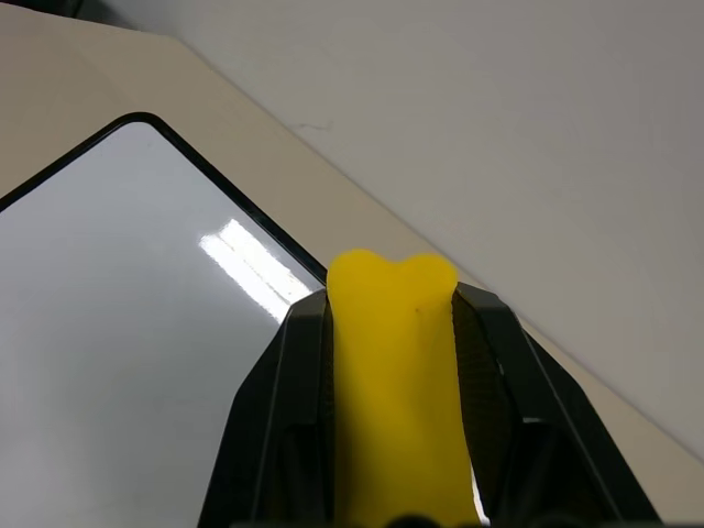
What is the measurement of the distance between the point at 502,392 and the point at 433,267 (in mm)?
43

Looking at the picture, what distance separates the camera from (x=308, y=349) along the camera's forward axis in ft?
0.23

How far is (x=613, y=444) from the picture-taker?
62 mm

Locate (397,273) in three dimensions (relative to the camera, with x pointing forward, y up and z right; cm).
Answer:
(10.0, -0.2, 1.2)

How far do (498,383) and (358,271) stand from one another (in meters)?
0.04

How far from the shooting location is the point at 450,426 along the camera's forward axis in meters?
0.08

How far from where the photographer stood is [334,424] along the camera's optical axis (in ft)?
0.26

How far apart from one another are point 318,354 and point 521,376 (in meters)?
0.03

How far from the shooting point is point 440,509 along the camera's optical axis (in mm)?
81

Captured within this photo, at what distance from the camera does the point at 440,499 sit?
0.266ft

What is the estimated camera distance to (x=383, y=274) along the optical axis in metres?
0.10

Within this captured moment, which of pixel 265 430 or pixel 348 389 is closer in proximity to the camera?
pixel 265 430

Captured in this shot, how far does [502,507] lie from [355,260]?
0.190 ft

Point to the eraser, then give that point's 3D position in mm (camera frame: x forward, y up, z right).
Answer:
(396, 374), at (86, -22, 10)

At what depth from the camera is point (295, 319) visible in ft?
0.26

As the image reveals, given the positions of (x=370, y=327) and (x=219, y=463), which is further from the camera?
(x=370, y=327)

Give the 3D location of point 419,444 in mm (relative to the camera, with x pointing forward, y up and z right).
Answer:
(81, -34, 14)
